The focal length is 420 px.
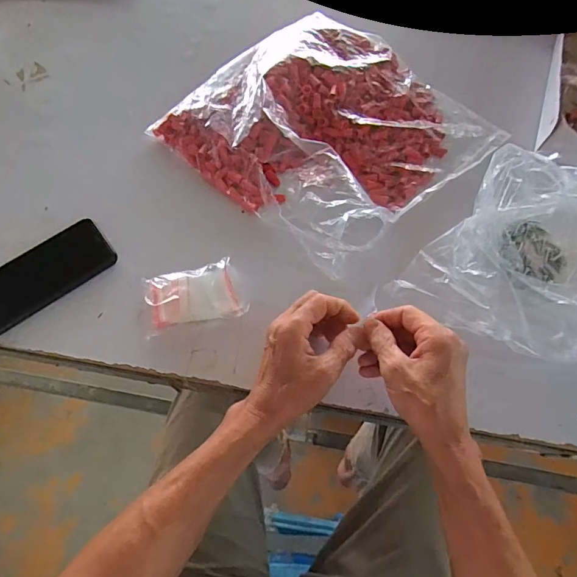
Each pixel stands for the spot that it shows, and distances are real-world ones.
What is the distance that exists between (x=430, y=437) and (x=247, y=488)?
30.2 cm

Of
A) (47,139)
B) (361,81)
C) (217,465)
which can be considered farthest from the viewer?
(47,139)

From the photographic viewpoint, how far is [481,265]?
17.82 inches

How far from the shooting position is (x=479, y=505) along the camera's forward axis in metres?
0.31

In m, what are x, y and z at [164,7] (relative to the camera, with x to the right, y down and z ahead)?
(-0.224, -0.507, 0.750)

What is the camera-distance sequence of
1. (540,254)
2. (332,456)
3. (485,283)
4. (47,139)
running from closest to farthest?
1. (485,283)
2. (540,254)
3. (47,139)
4. (332,456)

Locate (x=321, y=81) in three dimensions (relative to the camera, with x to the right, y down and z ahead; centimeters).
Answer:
(4.4, -27.4, 55.5)

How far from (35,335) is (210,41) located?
0.54 meters

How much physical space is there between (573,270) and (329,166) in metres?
0.30

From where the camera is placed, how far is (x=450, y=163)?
21.91 inches

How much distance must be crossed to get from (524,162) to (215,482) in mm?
466

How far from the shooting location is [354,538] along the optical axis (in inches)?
20.26

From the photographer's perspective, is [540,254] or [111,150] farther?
[111,150]

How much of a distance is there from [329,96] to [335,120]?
1.35 inches

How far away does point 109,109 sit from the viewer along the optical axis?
27.57 inches

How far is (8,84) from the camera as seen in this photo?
25.70 inches

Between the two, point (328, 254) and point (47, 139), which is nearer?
point (328, 254)

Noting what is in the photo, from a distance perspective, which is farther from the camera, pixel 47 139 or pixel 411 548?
pixel 47 139

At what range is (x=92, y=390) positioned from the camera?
1098 millimetres

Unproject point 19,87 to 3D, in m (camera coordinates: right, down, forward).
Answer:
(-0.423, -0.316, 0.653)

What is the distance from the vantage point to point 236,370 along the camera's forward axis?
1.451 ft

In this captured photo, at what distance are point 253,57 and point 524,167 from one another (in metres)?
0.38

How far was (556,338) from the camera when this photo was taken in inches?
16.61
